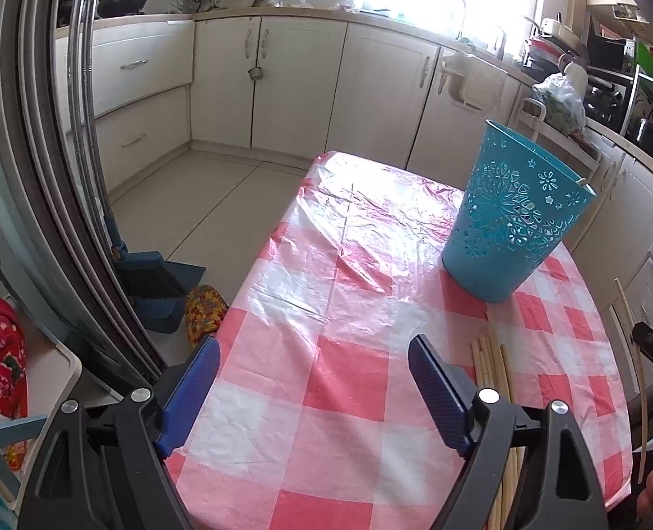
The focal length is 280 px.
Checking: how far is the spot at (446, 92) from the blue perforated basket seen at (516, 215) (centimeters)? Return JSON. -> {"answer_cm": 99.3}
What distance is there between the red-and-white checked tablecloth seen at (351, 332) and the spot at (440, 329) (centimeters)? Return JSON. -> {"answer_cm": 8.4}
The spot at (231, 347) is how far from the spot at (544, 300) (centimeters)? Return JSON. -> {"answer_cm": 36.8}
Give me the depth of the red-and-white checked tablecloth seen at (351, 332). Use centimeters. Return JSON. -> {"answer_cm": 20.7}
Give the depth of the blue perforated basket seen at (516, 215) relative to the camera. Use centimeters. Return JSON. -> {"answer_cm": 19.2}
